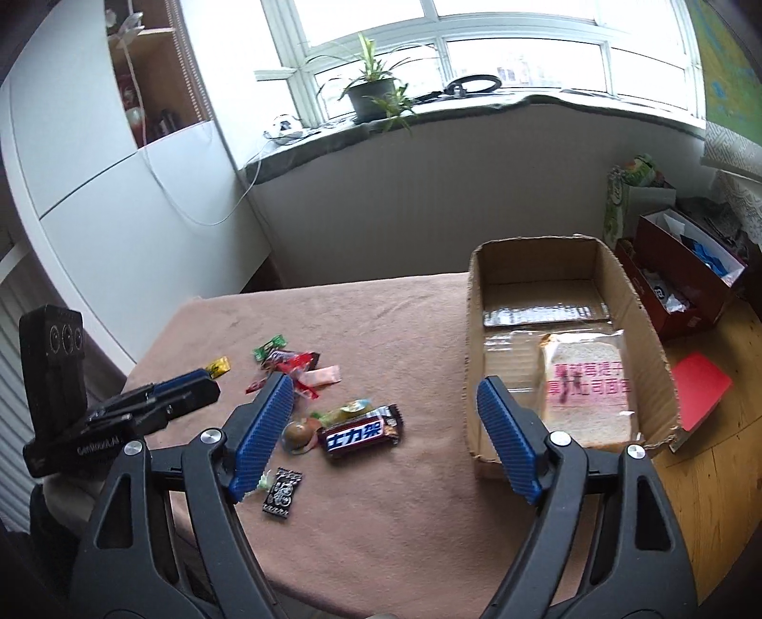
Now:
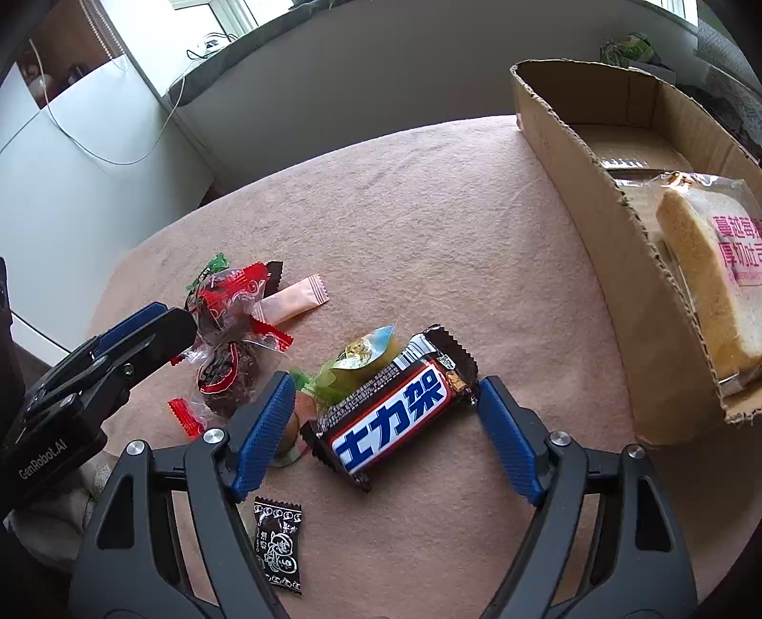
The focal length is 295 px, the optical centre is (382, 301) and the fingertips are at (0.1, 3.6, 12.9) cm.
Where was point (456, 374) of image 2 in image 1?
[393, 427]
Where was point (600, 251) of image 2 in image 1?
[476, 380]
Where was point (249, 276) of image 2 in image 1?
[302, 359]
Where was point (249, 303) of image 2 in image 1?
[299, 373]
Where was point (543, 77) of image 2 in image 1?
[498, 253]
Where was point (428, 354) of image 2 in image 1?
[383, 415]
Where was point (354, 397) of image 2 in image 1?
[342, 422]
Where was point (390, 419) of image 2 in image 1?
[354, 434]
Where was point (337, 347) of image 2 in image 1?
[341, 404]
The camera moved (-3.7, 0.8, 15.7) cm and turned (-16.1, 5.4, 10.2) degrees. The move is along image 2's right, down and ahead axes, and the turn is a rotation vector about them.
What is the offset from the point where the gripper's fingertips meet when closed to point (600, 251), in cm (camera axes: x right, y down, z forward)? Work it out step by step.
Same point in image 1: (476, 380)
Lens distortion: too large to triangulate
Estimated depth: about 10.9 cm
Right of the camera: about 10.3 cm
Down from the camera: about -2.4 cm
Offset = (right, down, depth) - fingertips = (10.3, -2.4, 10.9) - (0.1, 3.6, 12.9) = (10.2, -6.0, -2.0) cm
Would the fingertips close on that exact spot? no
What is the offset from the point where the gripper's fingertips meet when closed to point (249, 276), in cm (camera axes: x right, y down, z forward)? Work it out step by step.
Same point in image 1: (302, 359)
Lens distortion: too large to triangulate
Estimated depth: about 15.7 cm
Right of the camera: about -7.7 cm
Down from the camera: about -1.4 cm
Offset = (right, down, depth) - fingertips = (-7.7, -1.4, 15.7) - (0.1, 3.6, 12.9) = (-7.8, -5.0, 2.8) cm
Would the fingertips close on that exact spot? no
